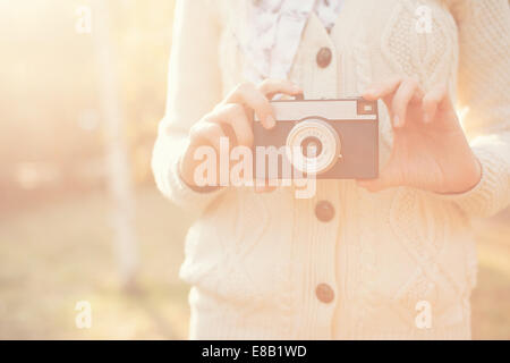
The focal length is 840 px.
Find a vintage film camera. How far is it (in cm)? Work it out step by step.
Pixel: (320, 140)
Opposite edges: (254, 144), (377, 135)
Size in the image = sqrt((377 - 254)**2 + (144 - 135)**2) = 123 px
Real size ~ 12.1 cm
Distance from the camera = focal length * real size / size in the image = 840 * 12.1 / 123 = 82.6 cm
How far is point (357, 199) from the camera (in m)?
0.86
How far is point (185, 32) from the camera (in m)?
0.92
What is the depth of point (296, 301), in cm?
86.7
